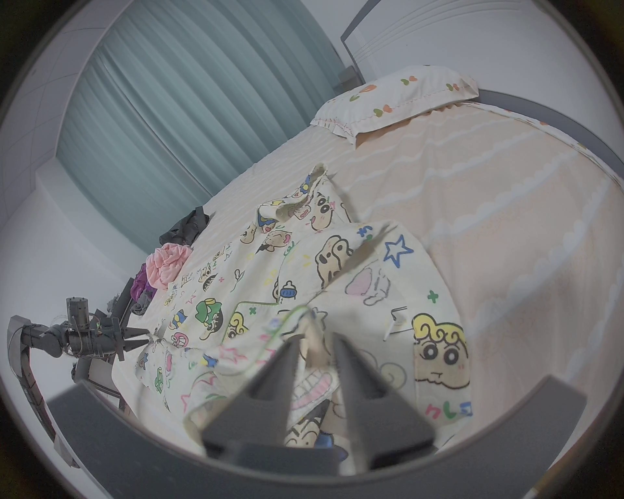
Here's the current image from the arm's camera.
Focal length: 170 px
The estimated depth of the spot at (305, 119) from the camera is 46.8in.
The nearer to the camera, of the spot at (236, 270) and the spot at (318, 206), is the spot at (318, 206).
Along the viewing axis, the spot at (160, 264) lies beyond the spot at (307, 198) by 7.2in.
The distance between the lens and the spot at (327, 260) is 5.6in.
The estimated depth of the spot at (310, 103) from the camera is 43.5in.
